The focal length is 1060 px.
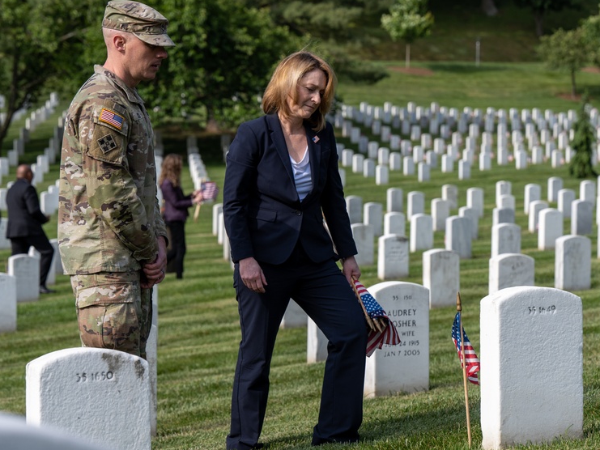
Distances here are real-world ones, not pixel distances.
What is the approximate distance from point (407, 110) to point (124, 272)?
141ft

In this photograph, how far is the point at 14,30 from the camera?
36404 mm

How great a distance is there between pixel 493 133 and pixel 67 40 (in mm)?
17566

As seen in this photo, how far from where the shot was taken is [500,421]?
16.9 feet

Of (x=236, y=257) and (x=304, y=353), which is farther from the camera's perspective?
(x=304, y=353)

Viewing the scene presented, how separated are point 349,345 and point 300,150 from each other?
1084 mm

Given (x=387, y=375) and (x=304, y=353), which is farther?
(x=304, y=353)

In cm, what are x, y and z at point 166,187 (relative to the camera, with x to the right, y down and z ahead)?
(-192, -54, 1528)

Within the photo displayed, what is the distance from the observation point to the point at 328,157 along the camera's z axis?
229 inches

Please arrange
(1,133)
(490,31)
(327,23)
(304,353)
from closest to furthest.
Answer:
(304,353), (1,133), (327,23), (490,31)

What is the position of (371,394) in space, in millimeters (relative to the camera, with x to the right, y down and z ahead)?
(514, 1224, 7613)

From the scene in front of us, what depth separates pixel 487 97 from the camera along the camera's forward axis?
183 ft

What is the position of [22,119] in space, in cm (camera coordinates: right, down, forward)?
(-1267, -482, 4888)

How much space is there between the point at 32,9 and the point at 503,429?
114ft

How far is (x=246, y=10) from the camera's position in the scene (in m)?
38.4

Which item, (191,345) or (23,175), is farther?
(23,175)

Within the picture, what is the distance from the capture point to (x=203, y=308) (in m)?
14.3

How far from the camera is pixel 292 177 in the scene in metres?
5.69

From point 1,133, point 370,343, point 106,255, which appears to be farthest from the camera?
point 1,133

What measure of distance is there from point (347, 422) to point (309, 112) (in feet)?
5.50

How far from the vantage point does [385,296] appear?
300 inches

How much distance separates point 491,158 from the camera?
34.7 meters

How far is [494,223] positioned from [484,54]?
56418 mm
